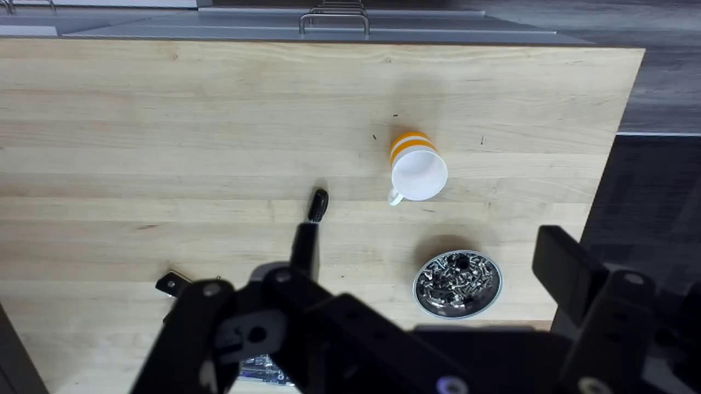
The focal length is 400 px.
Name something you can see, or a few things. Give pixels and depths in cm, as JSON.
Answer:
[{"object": "metal bowl", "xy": [482, 303], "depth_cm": 69.6}]

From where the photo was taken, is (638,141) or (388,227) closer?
(388,227)

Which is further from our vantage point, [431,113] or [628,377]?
[431,113]

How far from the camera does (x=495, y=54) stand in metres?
0.53

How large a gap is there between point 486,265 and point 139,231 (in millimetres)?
576

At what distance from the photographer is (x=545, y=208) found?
25.33 inches

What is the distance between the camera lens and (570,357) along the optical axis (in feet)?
0.25

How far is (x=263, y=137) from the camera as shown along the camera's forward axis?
1.922 feet

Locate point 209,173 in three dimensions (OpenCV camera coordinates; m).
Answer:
(-0.219, -0.038, 0.614)

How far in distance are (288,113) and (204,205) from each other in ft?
0.69

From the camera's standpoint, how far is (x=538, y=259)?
0.521 feet

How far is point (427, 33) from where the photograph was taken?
55.7cm

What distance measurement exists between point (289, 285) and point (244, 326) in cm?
1.7

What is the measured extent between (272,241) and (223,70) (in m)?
0.28

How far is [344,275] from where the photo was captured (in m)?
0.71

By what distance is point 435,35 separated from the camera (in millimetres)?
550

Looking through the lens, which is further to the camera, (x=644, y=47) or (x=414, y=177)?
(x=644, y=47)

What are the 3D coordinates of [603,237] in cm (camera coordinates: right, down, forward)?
(111.9, 17.7, 180.0)
